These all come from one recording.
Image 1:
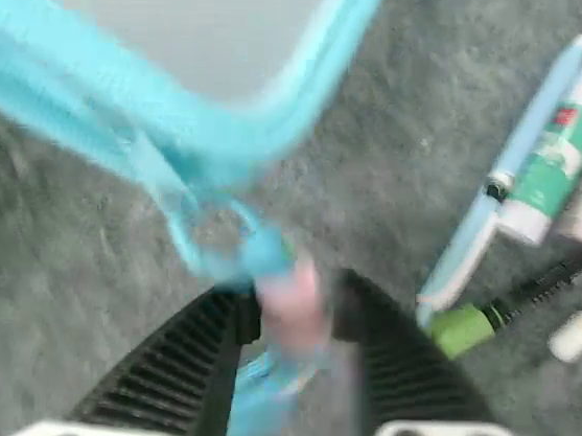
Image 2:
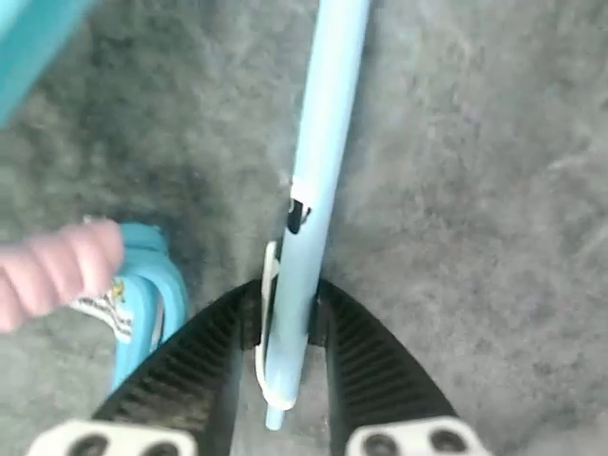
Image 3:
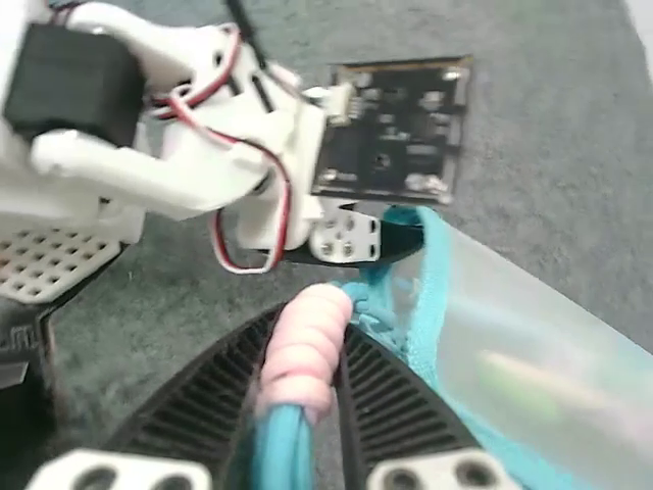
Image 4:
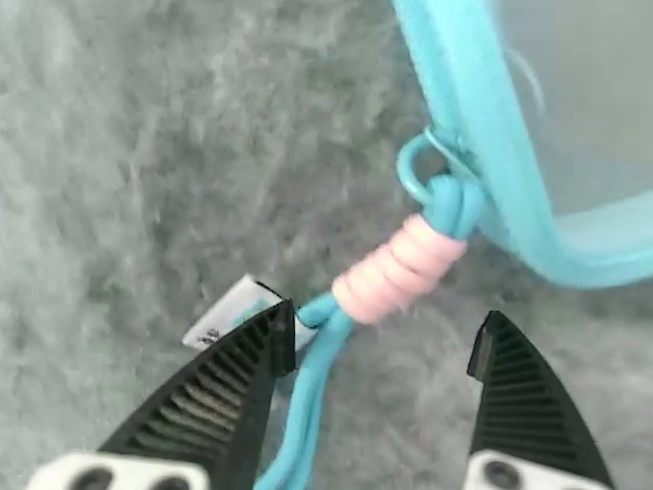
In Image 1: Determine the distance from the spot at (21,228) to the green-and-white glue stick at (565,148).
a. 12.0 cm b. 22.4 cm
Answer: b. 22.4 cm
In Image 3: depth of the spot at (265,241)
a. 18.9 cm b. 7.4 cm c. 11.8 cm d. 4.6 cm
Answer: a. 18.9 cm
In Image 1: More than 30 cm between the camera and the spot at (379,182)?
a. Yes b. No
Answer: b. No
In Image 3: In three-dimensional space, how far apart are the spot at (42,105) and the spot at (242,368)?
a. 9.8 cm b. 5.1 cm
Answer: a. 9.8 cm
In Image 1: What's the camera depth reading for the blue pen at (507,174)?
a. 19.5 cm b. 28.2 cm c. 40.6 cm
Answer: a. 19.5 cm
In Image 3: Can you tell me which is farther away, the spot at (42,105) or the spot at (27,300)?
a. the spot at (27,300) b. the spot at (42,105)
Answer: a. the spot at (27,300)
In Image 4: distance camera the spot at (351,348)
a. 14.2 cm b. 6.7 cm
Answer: a. 14.2 cm
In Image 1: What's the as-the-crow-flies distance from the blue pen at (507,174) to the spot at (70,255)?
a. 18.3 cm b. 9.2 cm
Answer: a. 18.3 cm
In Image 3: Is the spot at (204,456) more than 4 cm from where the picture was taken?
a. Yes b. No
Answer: a. Yes
